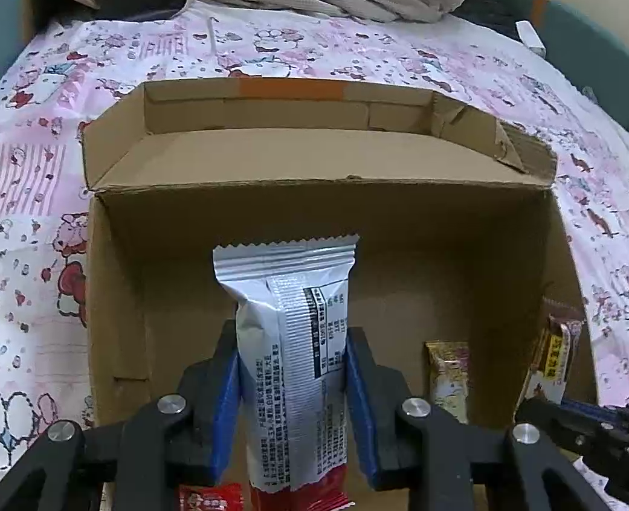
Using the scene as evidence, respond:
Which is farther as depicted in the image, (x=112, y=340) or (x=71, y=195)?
(x=71, y=195)

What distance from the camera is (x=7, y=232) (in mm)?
262

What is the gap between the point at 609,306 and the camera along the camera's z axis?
0.34m

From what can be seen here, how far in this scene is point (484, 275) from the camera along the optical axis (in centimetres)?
28.9

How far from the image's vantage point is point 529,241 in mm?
242

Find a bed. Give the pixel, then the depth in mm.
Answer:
[5, 229], 263 mm

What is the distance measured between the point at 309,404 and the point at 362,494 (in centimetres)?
15.1

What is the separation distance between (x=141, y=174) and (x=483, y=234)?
9.85 inches

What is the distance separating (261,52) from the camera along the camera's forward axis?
0.55 metres

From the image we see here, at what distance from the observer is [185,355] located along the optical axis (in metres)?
0.23

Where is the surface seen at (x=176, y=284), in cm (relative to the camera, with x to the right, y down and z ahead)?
(-9.2, 2.0, 23.6)

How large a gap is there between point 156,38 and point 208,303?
55.3 centimetres

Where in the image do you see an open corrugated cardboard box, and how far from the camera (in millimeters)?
(120, 314), 170 millimeters

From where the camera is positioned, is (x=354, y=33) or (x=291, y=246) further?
(x=354, y=33)

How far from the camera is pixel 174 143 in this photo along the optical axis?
0.24 metres

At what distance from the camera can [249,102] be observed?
12.14 inches

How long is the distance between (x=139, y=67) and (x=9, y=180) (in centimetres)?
26.5

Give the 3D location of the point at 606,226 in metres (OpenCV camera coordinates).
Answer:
(0.447, -0.039, 0.437)

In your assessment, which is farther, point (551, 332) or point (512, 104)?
point (512, 104)
